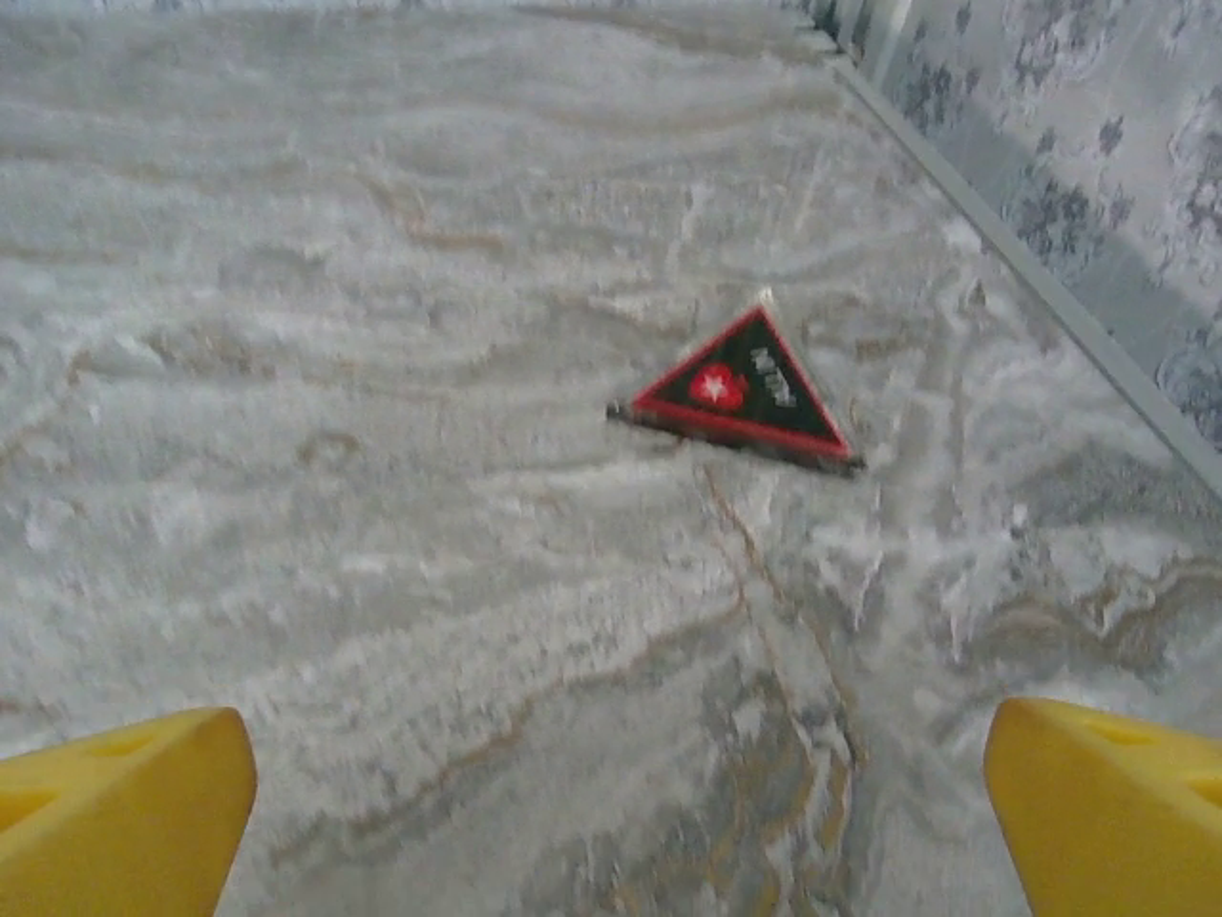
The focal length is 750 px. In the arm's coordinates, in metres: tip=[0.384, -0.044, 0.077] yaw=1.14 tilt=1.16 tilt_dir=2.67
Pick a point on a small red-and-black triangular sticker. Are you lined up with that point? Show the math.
Small red-and-black triangular sticker: at (739, 392)
Spot straight below the gripper: (598, 857)
Error right in the image ≈ 0.039 m
Error up in the image ≈ 0.112 m
Image right, in the arm's axes = (cos(yaw), sin(yaw)) = (cos(1.14), sin(1.14)) = (0.418, 0.909)
Image up, in the arm's axes = (-sin(yaw), cos(yaw)) = (-0.909, 0.418)
Move = error right × image right + error up × image up = 0.039 × (0.418, 0.909) + 0.112 × (-0.909, 0.418) = (-0.086, 0.082) m
Goal = tip + move = (0.384, -0.044) + (-0.086, 0.082) = (0.298, 0.038) m
Length of the move = √((-0.086)² + 0.082²) = 0.119 m
Lined up (within 0.02 m)? 0.119 ≥ 0.02, so no
